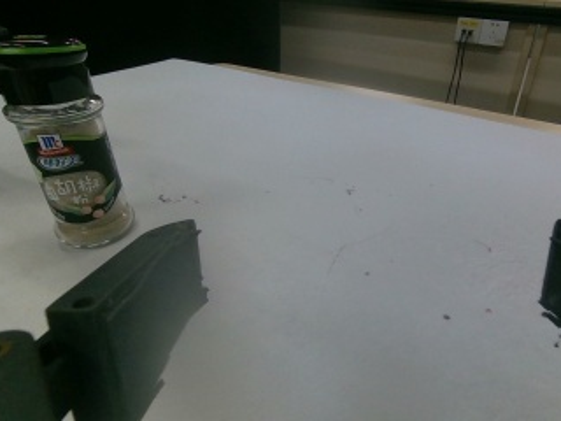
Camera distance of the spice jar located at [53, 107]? 0.181 m
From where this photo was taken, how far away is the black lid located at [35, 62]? 0.169 m
